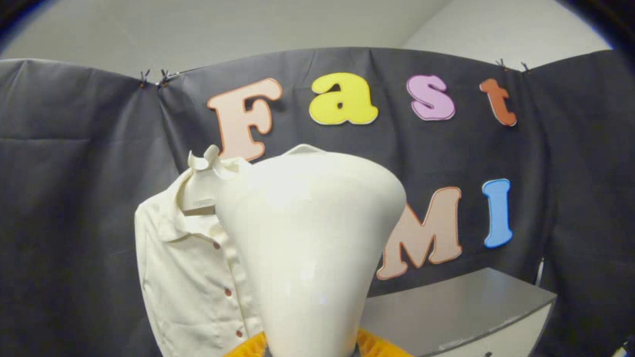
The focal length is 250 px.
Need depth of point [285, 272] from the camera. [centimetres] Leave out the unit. 9.4
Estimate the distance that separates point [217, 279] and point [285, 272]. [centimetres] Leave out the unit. 30.8
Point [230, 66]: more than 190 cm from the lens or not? no
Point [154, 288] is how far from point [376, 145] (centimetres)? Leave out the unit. 73.9
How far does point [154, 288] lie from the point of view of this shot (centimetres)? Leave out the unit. 33.2
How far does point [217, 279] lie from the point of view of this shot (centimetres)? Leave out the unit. 33.2
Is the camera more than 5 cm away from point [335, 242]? yes
